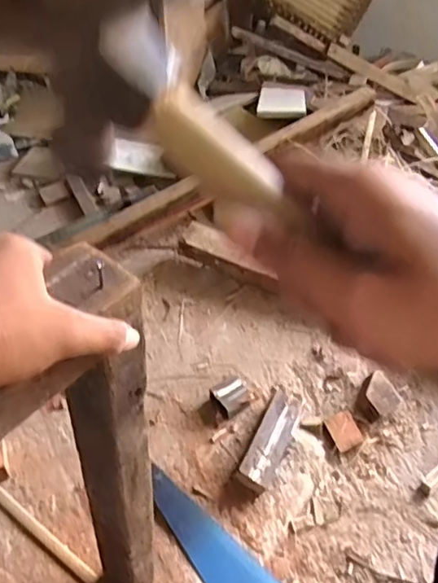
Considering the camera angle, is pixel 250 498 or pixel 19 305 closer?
pixel 19 305

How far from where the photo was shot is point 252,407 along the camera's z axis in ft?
3.035

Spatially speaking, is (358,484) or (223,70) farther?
(223,70)

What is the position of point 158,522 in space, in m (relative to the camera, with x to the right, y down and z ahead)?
(-0.083, 0.318, 0.798)

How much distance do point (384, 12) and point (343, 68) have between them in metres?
0.425

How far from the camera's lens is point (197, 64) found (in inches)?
64.49

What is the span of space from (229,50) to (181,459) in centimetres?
135.8

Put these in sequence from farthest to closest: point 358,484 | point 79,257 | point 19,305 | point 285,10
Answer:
point 285,10, point 358,484, point 79,257, point 19,305

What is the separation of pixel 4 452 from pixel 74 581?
0.710ft

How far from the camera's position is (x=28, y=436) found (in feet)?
2.923

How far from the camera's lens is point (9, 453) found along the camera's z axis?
0.869 m

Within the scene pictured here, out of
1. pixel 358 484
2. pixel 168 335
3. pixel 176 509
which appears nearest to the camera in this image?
pixel 176 509

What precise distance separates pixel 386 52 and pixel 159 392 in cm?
154.2

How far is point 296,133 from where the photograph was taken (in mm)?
1246

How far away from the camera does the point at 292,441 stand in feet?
2.930

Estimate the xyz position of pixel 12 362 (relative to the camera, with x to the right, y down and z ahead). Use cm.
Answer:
(-9.9, 3.4, 27.6)

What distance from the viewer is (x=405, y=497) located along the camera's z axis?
871 millimetres

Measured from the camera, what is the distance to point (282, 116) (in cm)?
132.2

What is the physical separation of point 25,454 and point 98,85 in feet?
3.177

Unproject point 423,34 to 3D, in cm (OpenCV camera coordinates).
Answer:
(68.6, -86.1, 180.1)

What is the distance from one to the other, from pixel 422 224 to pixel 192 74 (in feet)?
4.980

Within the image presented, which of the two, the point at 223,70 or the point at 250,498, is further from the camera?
the point at 223,70

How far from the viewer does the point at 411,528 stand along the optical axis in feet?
2.760
